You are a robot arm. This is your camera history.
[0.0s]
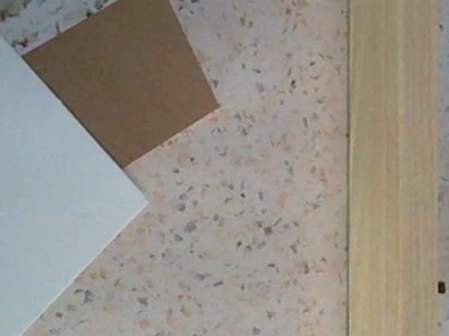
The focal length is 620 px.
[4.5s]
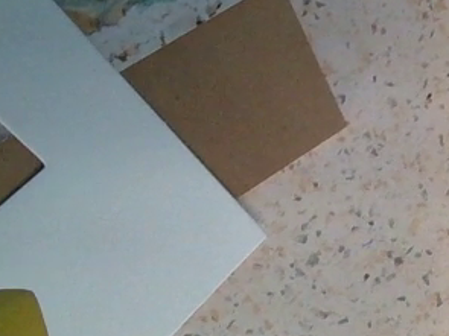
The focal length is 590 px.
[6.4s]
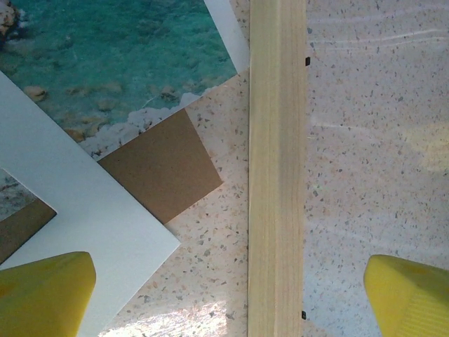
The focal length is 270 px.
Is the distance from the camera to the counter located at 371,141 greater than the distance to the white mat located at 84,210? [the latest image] Yes
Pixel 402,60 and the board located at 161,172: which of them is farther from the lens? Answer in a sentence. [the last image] Of the pair pixel 402,60 and the board located at 161,172, the one farther out is pixel 402,60.
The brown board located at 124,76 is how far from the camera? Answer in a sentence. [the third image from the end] The depth of the brown board located at 124,76 is 7.0 in.
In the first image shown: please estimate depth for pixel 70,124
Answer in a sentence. Looking through the camera, pixel 70,124 is about 6.7 in away.
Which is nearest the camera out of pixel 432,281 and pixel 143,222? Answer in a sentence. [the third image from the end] When pixel 432,281 and pixel 143,222 are compared by distance to the camera, the closer is pixel 143,222.
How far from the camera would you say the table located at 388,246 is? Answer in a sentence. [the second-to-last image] Looking through the camera, the table located at 388,246 is about 6.8 in away.
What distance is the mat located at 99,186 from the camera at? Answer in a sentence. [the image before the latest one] The range from the camera to the mat located at 99,186 is 5.6 in.
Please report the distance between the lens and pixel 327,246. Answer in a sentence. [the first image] Pixel 327,246 appears at a camera distance of 8.8 in.
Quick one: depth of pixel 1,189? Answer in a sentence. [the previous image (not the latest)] Seen from the camera, pixel 1,189 lies at a depth of 5.4 in.
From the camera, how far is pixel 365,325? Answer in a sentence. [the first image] The estimated depth of pixel 365,325 from the camera is 8.7 in.
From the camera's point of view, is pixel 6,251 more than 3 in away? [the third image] Yes
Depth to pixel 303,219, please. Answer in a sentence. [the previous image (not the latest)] The distance between the lens and pixel 303,219 is 6.4 in.
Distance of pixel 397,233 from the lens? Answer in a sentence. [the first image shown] Pixel 397,233 sits 8.1 in from the camera.
